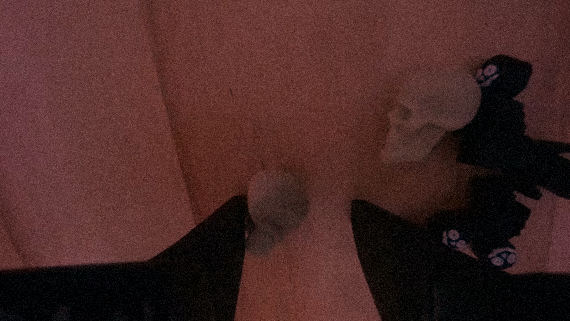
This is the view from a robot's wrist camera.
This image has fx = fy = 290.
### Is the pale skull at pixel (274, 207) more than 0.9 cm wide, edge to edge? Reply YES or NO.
YES

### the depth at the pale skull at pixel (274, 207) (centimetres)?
9.5 cm

